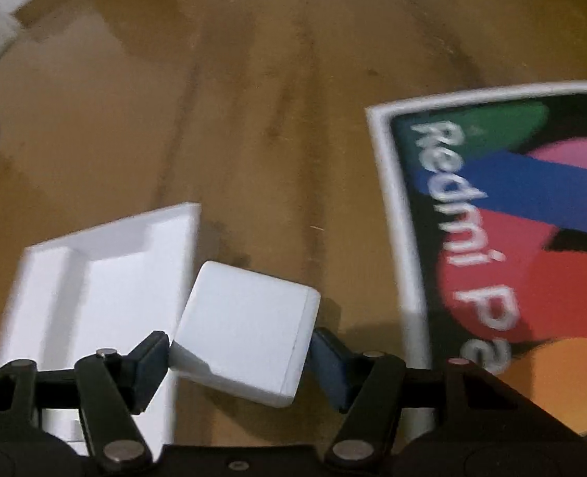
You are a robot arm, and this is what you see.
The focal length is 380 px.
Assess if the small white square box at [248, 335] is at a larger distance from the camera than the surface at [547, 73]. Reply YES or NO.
NO
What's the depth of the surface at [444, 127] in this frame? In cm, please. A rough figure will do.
Its depth is about 21 cm.
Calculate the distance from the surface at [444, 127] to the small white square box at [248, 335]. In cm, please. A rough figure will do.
Just about 16 cm.
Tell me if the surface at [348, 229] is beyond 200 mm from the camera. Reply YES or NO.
YES
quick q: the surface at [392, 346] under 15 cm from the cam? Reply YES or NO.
NO
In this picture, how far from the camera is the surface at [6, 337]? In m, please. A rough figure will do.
Its depth is about 0.23 m.
